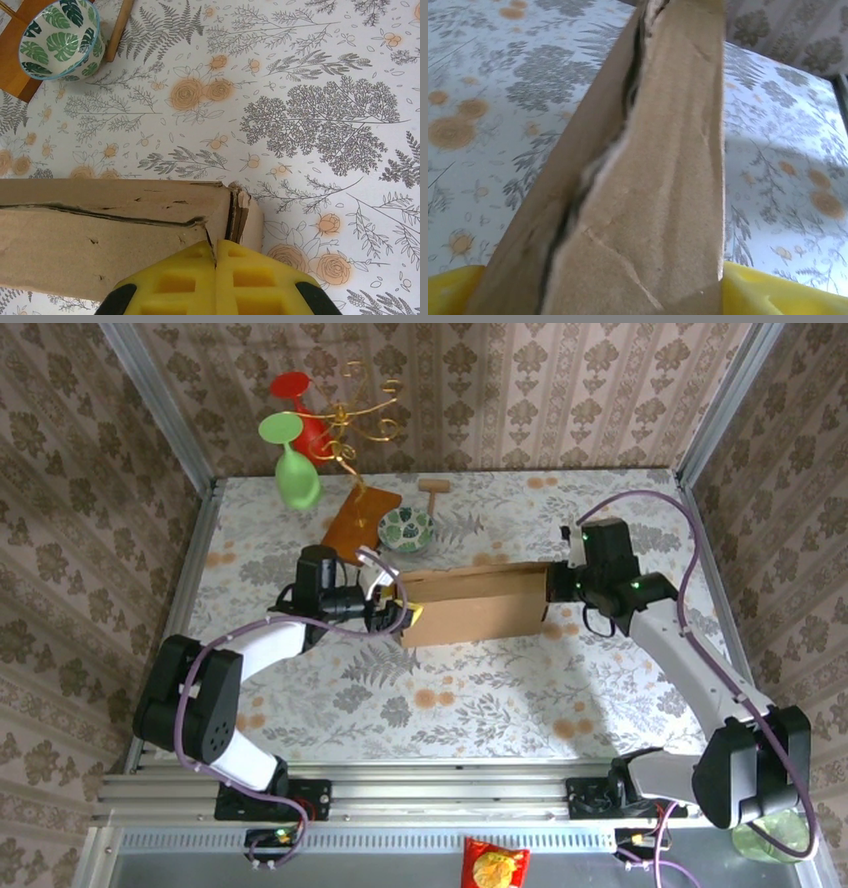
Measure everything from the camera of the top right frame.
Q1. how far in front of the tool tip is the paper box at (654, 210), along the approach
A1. 0.008 m from the fingertips.

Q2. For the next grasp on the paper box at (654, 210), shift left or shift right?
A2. My answer: right.

